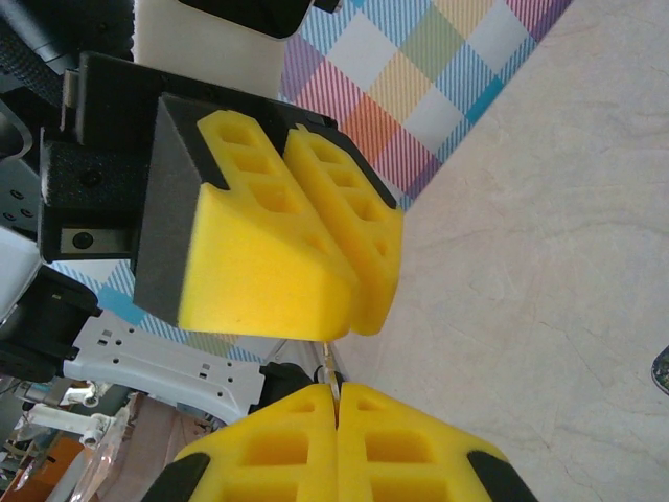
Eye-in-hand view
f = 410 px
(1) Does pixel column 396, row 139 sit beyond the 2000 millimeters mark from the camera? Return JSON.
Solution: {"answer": false}
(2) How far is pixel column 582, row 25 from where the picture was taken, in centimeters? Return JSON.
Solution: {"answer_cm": 58.7}
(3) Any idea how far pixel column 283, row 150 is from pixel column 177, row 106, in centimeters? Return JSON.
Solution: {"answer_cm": 3.3}
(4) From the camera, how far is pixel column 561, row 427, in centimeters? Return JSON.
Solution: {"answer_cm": 33.7}
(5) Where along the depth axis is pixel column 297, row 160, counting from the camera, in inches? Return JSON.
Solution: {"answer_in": 4.6}
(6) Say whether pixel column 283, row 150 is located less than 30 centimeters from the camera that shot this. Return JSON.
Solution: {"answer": true}
